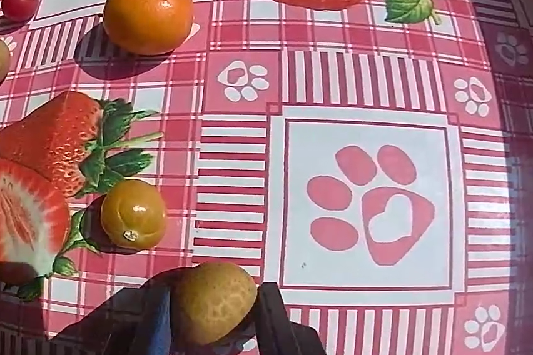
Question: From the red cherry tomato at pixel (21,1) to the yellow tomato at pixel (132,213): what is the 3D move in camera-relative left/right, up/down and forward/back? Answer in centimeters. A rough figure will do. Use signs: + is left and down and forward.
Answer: (-7, 11, -4)

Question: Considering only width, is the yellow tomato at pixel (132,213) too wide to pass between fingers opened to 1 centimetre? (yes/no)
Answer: Yes

